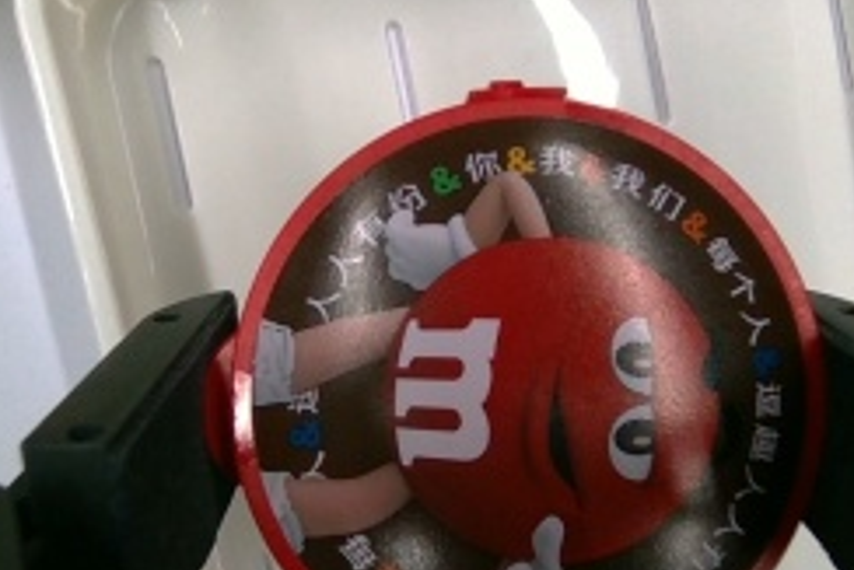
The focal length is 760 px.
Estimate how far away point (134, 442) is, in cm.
6.7
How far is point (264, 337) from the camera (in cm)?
8.0
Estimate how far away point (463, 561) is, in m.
0.080
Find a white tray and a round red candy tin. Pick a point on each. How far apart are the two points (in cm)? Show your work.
White tray: pixel (271, 8), depth ≈ 17.5 cm
Round red candy tin: pixel (533, 379), depth ≈ 7.9 cm
Gap in the image plane ≈ 8.7 cm
Depth gap = 17.5 − 7.9 = 9.6 cm
Straight-line distance = √(gap in the image plane² + depth gap²) = √(8.7² + 9.6²) = 13.0 cm
